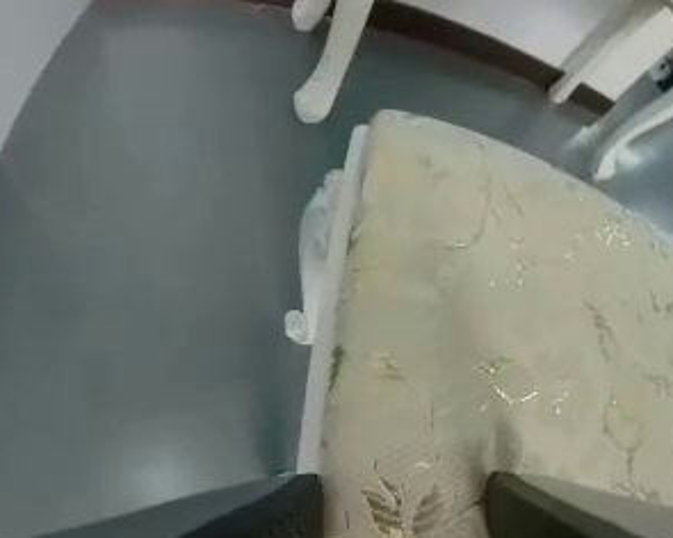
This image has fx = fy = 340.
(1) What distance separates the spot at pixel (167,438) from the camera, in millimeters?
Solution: 457 mm
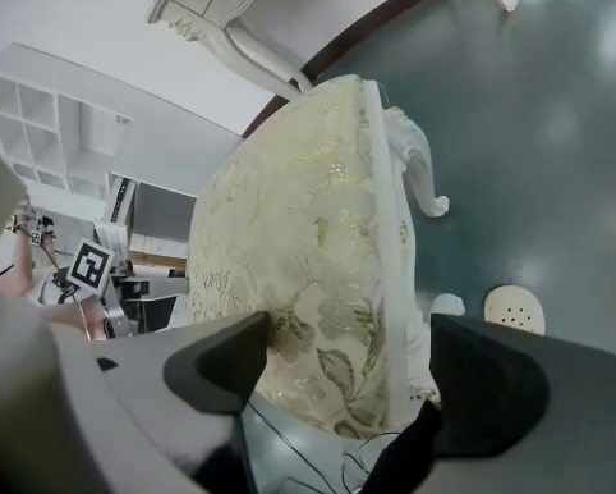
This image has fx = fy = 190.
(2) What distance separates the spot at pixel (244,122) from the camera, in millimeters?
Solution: 1125 mm
